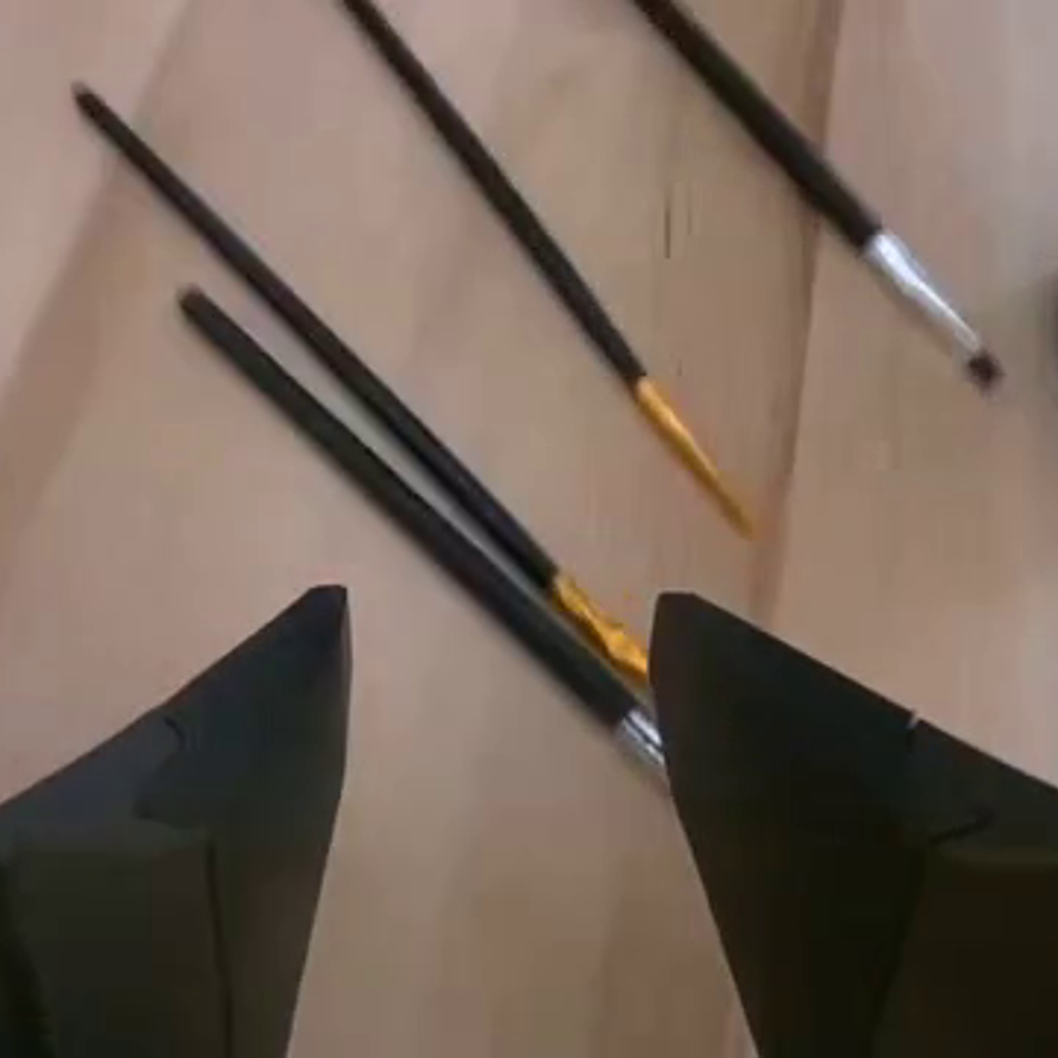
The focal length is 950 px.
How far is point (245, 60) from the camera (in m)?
0.193
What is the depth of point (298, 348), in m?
0.172
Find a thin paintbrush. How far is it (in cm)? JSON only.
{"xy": [504, 195], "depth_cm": 18.7}
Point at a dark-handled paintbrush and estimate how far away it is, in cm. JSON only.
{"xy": [574, 665], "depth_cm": 15.5}
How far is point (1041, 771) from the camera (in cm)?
16.2
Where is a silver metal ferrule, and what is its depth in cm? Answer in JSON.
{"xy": [889, 254], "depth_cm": 19.5}
